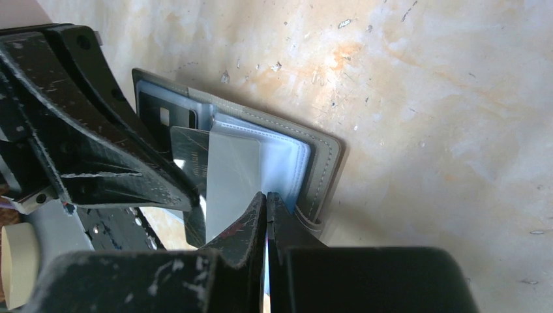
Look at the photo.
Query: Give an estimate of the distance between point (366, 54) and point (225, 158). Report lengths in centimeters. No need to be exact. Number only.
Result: 9
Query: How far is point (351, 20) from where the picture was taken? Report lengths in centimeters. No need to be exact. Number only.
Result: 13
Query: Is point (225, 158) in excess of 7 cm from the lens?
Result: Yes.
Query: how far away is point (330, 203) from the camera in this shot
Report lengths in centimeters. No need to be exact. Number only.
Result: 14
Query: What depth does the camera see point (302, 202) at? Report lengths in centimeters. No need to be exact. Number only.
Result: 15
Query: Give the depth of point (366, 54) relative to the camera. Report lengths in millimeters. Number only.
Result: 123
